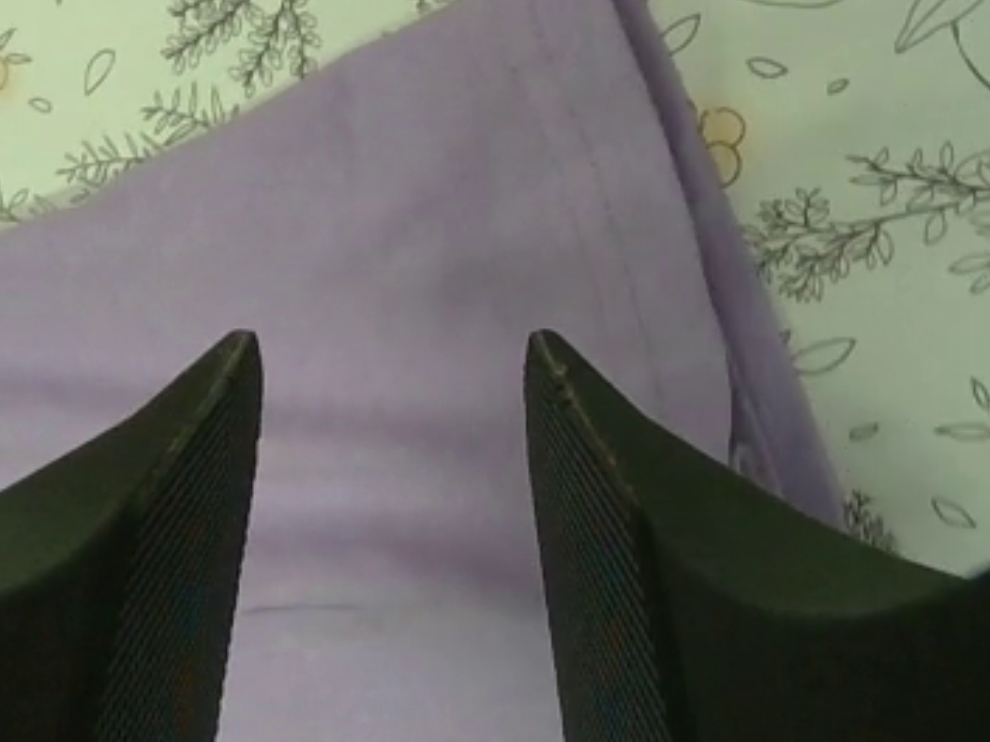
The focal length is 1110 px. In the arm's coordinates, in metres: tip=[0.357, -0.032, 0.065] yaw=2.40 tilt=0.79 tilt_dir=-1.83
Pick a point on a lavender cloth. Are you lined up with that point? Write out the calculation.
Lavender cloth: at (490, 175)
Spot straight below the gripper: (524, 270)
Error right in the picture ~ -0.007 m
Error up in the picture ~ 0.017 m
Picture right, in the arm's axes = (cos(yaw), sin(yaw)) = (cos(2.40), sin(2.40)) = (-0.737, 0.675)
Picture up, in the arm's axes = (-sin(yaw), cos(yaw)) = (-0.675, -0.737)
Move = error right * picture right + error up * picture up = -0.007 * (-0.737, 0.675) + 0.017 * (-0.675, -0.737) = (-0.006, -0.017) m
Target = tip + move = (0.357, -0.032) + (-0.006, -0.017) = (0.351, -0.049) m
Distance to move = sqrt((-0.006)**2 + (-0.017)**2) = 0.018 m
Lined up (within 0.02 m)? 0.018 < 0.02, so yes
